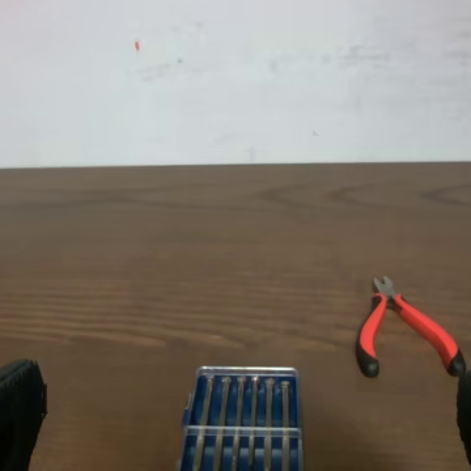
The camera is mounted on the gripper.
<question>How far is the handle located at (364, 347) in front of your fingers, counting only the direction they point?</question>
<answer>about 6.5 inches</answer>
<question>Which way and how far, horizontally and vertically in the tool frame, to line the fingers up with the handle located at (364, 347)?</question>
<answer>right 3.1 inches, down 5.2 inches</answer>
